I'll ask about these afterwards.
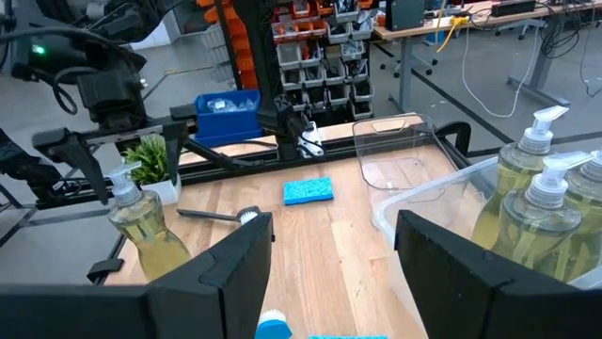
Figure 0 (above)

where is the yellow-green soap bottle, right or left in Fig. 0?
right

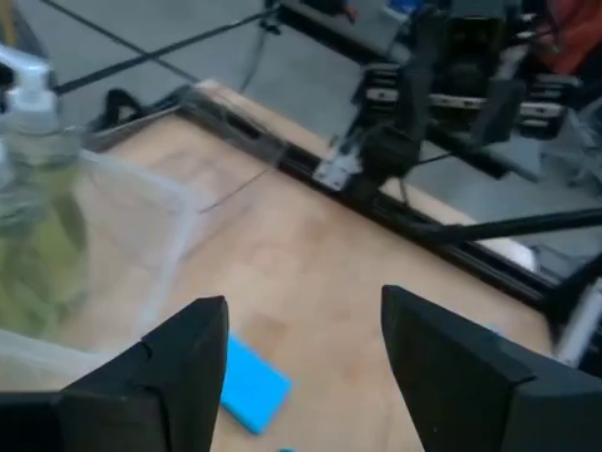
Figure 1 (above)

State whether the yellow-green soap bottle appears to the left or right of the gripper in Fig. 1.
left

